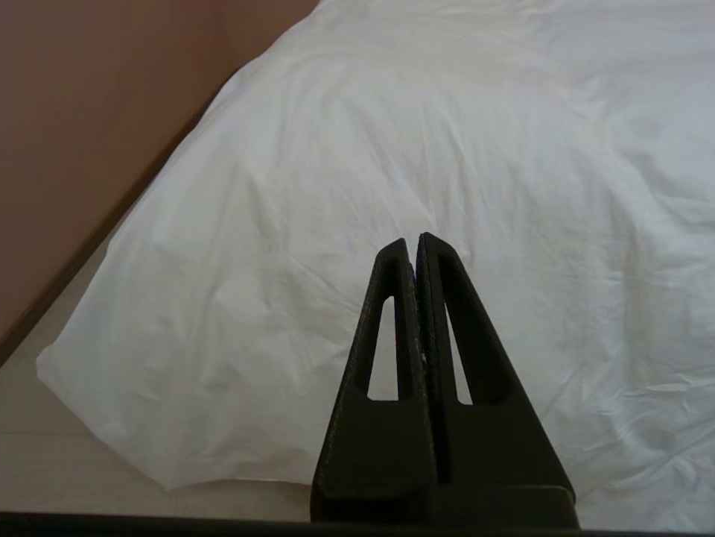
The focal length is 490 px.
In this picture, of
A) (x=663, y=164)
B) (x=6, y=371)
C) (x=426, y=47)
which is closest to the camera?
(x=663, y=164)

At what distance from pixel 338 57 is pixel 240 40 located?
2249 millimetres

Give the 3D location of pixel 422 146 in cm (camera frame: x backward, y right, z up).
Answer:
(-44.6, 6.0, 11.2)

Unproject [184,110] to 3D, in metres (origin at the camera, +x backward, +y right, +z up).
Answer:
(-1.989, -0.700, 0.642)

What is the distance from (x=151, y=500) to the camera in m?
0.801

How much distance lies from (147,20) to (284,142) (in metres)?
1.624

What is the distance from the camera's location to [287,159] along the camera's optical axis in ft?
1.524

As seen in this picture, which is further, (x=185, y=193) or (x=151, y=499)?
(x=151, y=499)

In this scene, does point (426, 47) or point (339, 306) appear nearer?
point (339, 306)

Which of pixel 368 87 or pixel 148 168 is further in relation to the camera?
pixel 148 168

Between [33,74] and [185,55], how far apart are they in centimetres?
85.1

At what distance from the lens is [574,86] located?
498 millimetres

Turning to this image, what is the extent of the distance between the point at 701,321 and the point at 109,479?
0.897m

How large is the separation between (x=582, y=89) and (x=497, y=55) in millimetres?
123

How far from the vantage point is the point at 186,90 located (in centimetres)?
200.8

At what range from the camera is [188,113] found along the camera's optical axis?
202.3 cm

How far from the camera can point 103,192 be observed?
1.482 meters

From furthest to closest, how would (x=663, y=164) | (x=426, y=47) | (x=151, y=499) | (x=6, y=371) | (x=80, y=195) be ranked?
(x=80, y=195)
(x=6, y=371)
(x=151, y=499)
(x=426, y=47)
(x=663, y=164)

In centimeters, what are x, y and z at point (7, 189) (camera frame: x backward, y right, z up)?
(-115.9, -82.1, 18.5)

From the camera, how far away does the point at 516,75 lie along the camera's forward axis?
0.506 m

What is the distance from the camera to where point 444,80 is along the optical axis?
1.585 feet

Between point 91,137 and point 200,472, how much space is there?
3.906 ft

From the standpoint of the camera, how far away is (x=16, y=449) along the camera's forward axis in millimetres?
907
